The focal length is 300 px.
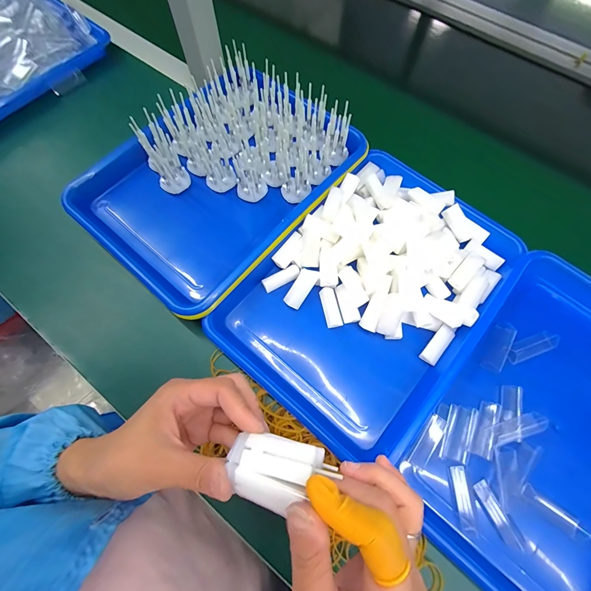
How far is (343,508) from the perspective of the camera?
0.512ft

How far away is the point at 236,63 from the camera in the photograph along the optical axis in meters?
0.417

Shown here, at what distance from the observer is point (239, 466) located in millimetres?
188

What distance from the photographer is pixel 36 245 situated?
71.9 cm

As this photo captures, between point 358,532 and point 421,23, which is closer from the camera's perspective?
point 358,532

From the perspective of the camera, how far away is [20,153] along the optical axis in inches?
19.08

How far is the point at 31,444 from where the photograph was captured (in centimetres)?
23.5

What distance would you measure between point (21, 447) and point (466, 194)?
74.26 inches

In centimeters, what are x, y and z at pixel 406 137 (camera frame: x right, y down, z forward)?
(53.8, -76.7, 148.2)

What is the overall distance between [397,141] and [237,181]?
54.16 inches

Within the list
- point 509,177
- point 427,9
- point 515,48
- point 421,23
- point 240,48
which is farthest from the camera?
point 509,177

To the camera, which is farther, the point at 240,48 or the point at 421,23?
the point at 421,23

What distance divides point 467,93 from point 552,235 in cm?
80.9

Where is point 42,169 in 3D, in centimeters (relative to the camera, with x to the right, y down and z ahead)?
(-44.6, -22.2, 53.8)

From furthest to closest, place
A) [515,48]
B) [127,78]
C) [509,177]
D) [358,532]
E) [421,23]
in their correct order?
[509,177], [515,48], [421,23], [127,78], [358,532]

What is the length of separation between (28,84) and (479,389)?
2.474ft

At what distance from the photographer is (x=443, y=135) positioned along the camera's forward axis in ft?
4.895

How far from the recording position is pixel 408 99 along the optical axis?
1.356m

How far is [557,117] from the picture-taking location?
134.4cm

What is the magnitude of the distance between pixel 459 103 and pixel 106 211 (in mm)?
1568

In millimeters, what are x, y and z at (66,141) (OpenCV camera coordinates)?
(-399, -268, 530)

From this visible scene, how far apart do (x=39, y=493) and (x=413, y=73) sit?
1.616 metres

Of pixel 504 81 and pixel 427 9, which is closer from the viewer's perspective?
pixel 427 9
